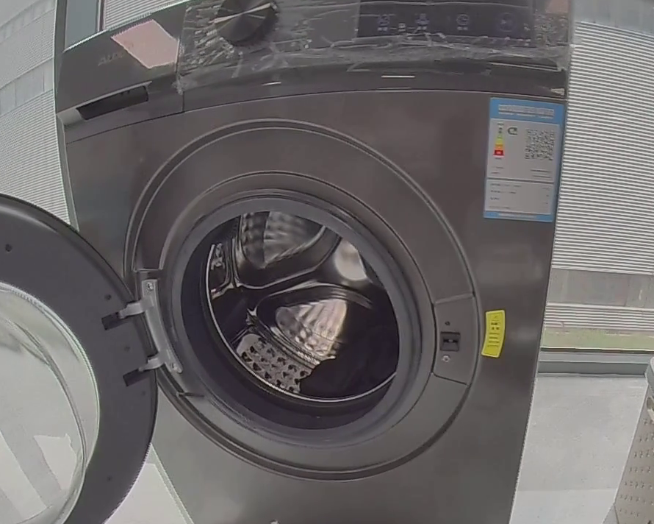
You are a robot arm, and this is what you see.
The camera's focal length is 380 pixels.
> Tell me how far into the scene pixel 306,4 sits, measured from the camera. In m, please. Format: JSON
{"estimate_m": 0.340}
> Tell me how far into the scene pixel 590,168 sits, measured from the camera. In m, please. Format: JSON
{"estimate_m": 0.937}
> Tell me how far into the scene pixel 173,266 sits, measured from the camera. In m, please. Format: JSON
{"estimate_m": 0.478}
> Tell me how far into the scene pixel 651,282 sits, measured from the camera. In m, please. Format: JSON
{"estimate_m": 0.939}
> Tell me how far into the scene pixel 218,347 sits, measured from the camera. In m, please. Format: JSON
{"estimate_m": 0.565}
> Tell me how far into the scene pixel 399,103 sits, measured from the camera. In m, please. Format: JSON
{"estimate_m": 0.337}
